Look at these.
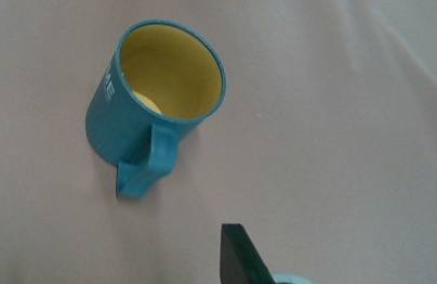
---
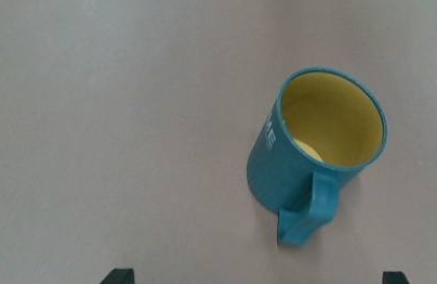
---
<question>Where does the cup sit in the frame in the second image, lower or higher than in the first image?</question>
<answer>lower</answer>
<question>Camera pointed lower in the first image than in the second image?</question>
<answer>yes</answer>
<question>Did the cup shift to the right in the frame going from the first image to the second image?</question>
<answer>yes</answer>
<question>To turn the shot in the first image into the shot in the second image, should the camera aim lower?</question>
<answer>no</answer>
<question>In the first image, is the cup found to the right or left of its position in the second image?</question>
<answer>left</answer>
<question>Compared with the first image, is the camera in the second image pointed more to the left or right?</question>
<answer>left</answer>
